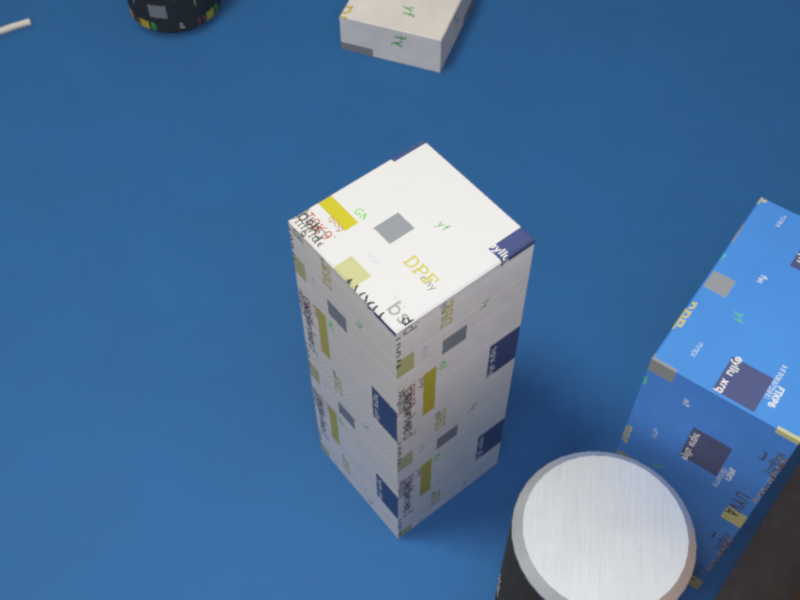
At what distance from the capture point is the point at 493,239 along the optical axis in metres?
0.39

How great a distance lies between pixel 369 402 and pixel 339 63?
14.17 inches

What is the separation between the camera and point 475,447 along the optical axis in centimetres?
50.6

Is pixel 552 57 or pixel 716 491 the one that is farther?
pixel 552 57

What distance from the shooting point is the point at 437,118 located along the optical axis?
2.278 feet

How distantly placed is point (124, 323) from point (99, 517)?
12.1 cm

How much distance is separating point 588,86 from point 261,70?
0.23 m

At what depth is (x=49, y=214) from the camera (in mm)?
647

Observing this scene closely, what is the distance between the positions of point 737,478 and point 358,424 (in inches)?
6.51

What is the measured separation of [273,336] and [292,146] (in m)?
0.15

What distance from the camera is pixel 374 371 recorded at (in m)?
0.41

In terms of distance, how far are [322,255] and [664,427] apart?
159 millimetres

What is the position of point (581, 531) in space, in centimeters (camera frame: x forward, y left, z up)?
(41.0, -7.3, -9.3)

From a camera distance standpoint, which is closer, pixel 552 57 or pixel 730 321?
pixel 730 321

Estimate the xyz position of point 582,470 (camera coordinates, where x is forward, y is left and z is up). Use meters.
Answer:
(0.425, -0.076, -0.071)

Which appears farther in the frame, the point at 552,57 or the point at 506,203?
the point at 552,57

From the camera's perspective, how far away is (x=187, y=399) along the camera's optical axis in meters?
0.57

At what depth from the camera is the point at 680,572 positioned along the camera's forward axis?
400 mm

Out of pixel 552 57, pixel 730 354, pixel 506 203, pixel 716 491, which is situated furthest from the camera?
pixel 552 57

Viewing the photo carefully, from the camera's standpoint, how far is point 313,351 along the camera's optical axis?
0.46 m

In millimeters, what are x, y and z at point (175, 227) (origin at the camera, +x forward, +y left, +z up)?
(641, 140, 45)

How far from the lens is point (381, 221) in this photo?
39.3 cm

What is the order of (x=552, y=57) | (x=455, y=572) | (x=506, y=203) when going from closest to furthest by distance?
(x=455, y=572)
(x=506, y=203)
(x=552, y=57)
